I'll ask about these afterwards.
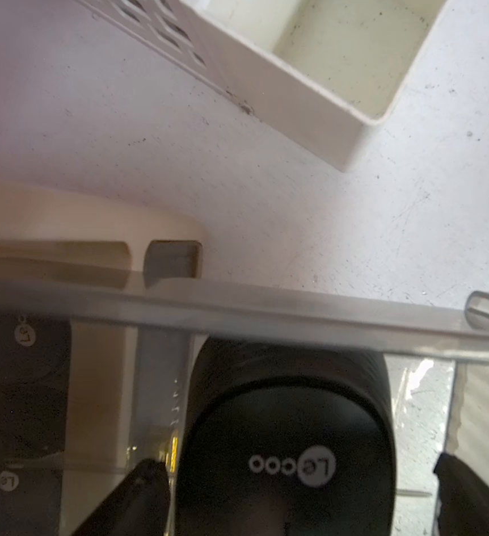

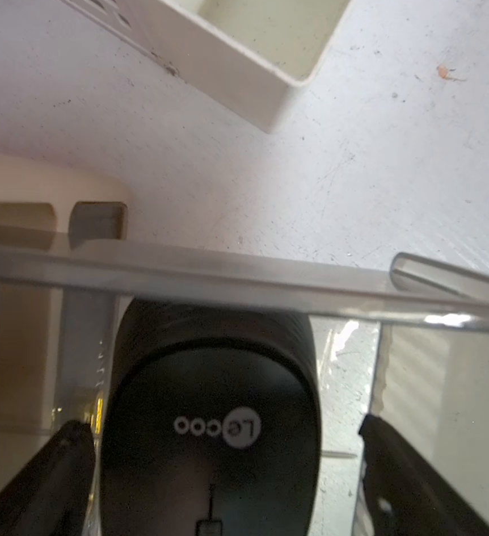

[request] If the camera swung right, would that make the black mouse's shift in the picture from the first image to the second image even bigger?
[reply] yes
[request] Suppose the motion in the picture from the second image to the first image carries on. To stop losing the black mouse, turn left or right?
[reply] right
